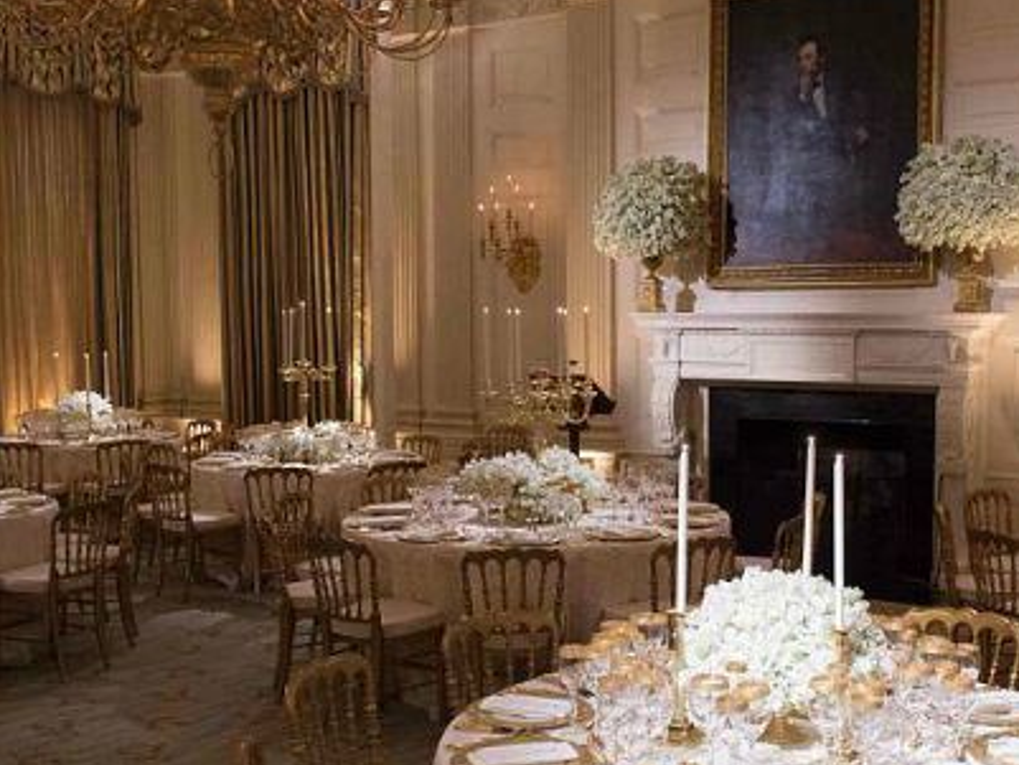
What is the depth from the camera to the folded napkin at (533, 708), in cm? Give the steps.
Edges: (479, 704), (573, 713)
True size parallel to the image plane ≈ 25.4 cm
Size in the image = √((573 − 479)² + (713 − 704)²) = 94 px
Focal length ≈ 1350 px
Depth = focal length × true size ÷ size in the image = 1350 × 25.4 ÷ 94 = 364.8 cm
